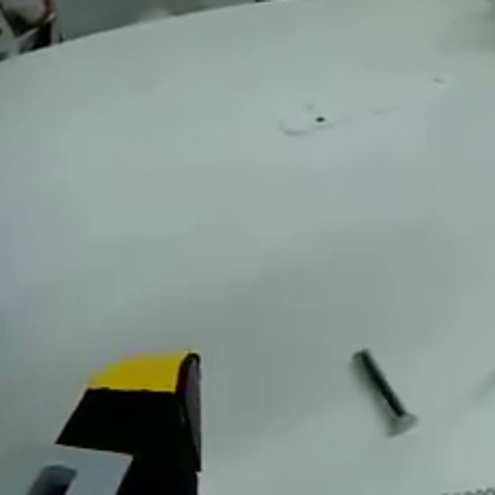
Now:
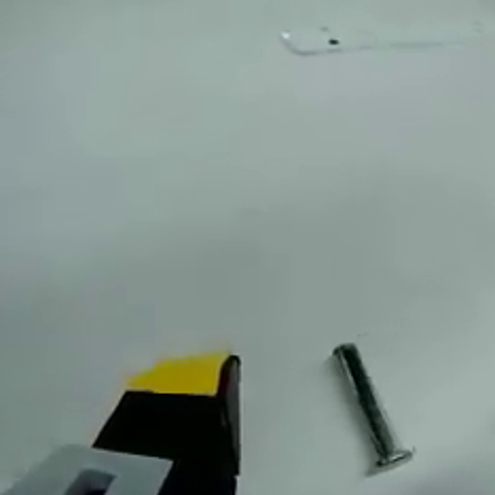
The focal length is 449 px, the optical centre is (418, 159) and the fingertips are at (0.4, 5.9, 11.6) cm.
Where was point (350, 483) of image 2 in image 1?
[373, 444]
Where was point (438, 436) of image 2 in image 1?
[435, 405]
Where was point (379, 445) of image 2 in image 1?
[394, 415]
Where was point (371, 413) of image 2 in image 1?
[386, 393]
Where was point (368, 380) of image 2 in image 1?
[381, 372]
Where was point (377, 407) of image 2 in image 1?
[390, 388]
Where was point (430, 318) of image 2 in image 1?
[421, 325]
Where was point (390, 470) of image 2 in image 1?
[403, 432]
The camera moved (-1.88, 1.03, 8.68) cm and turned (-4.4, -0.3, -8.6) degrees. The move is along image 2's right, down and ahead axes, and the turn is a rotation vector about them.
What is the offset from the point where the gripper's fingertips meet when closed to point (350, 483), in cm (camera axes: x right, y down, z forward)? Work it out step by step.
In image 1: (373, 444)
Lens distortion: too large to triangulate
Depth by eye ≈ 14.4 cm
Right of the camera ≈ -2.7 cm
Down from the camera ≈ 13.0 cm
Offset = (right, down, depth) - fingertips = (-2.7, 13.0, 14.4) - (0.4, 5.9, 11.6) = (-3.1, 7.1, 2.8) cm
Between the fingers? no
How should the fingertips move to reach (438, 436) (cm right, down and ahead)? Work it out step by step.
In image 1: (435, 405)
Lens distortion: large, but it mostly cancels out here
Without the rotation = (435, 405) rotated by (4.4, 0.3, 8.6) degrees = (404, 362)
Disparity in y = 362 - 436 = -74 px
Pixels from centre = 362 - 159 = 203 px
Depth = (focal length * move down - pixels from centre * move ahead) / disparity = (449 * 1.03 - 203 * 8.68) / (-74) = (462.47 - 1762.04) / (-74) = -1299.57 / (-74) = 17.6 cm
Right of the camera ≈ 0.9 cm
Down from the camera ≈ 12.6 cm
Offset = (right, down, depth) - fingertips = (0.9, 12.6, 17.6) - (0.4, 5.9, 11.6) = (0.5, 6.7, 6.0) cm
Between the fingers? no
